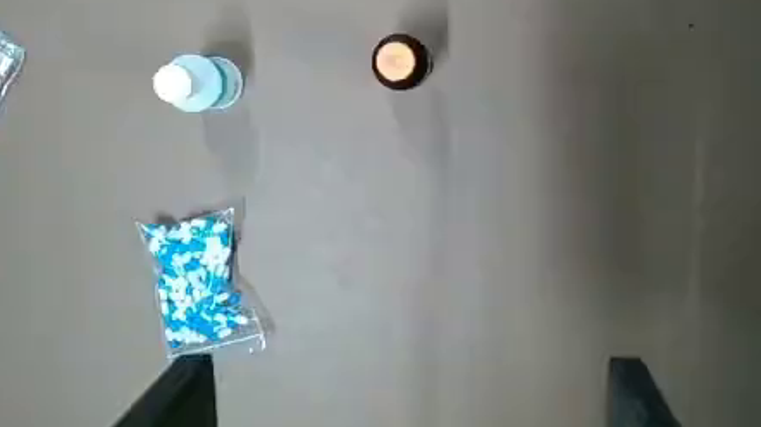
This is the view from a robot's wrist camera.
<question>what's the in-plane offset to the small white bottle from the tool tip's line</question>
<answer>19.5 centimetres to the left and 5.8 centimetres up.</answer>
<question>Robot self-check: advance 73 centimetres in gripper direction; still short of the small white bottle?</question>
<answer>No.</answer>
